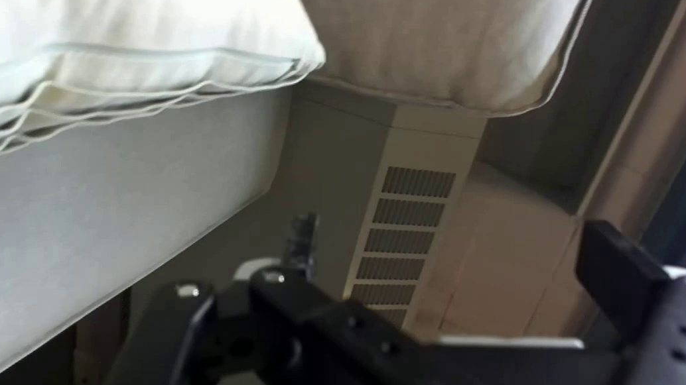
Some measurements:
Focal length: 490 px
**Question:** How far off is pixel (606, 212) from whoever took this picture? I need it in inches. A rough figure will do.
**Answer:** about 33 inches

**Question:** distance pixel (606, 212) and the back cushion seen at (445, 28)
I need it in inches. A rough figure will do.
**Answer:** about 25 inches

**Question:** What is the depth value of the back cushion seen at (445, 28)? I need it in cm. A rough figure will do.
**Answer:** about 37 centimetres

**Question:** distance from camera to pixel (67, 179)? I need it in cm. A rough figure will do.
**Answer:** about 33 centimetres

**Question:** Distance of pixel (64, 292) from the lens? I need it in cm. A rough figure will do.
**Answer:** about 38 centimetres

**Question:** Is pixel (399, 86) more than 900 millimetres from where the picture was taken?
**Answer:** no

